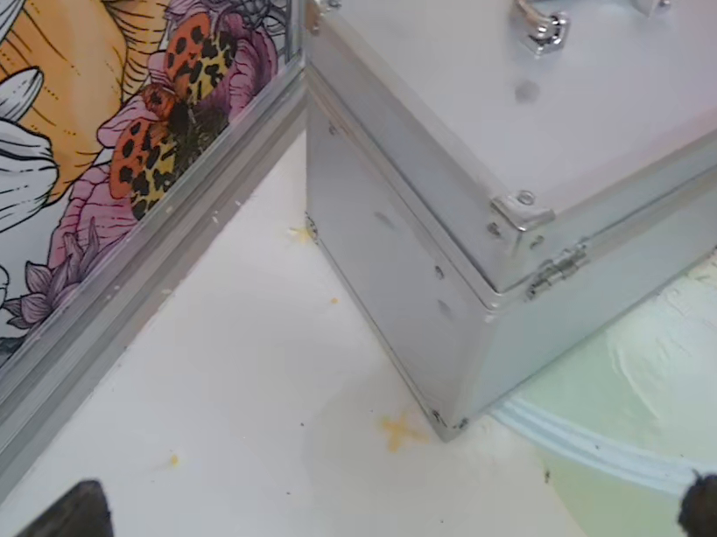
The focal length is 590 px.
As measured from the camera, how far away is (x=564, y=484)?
0.312 metres

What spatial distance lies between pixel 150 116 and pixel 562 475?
33.0cm

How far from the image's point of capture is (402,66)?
0.795ft

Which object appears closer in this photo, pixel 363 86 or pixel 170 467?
pixel 363 86

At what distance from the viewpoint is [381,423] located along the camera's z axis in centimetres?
32.7

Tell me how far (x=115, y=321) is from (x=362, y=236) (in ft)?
0.514

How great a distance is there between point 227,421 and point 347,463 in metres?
0.066

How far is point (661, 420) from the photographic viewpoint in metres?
0.333

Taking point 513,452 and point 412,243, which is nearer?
point 412,243

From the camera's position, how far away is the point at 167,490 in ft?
1.000

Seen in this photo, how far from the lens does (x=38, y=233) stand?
0.357 m

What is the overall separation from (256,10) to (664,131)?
1.160ft

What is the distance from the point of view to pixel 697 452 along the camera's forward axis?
0.323 metres

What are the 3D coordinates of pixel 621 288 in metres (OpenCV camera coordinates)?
(0.145, 0.009, 0.318)

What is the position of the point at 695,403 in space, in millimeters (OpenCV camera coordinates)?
(196, 71, 339)

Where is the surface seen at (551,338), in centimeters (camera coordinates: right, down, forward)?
(10.0, 3.2, 30.5)

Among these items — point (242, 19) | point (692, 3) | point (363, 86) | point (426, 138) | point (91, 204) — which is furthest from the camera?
point (242, 19)

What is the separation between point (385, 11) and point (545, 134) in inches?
3.87

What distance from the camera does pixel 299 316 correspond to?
1.185 feet

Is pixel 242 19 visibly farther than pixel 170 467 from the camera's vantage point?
Yes

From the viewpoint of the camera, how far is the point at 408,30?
258 mm

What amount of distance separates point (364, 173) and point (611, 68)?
0.406ft

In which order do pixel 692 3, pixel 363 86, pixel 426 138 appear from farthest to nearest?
pixel 692 3 → pixel 363 86 → pixel 426 138
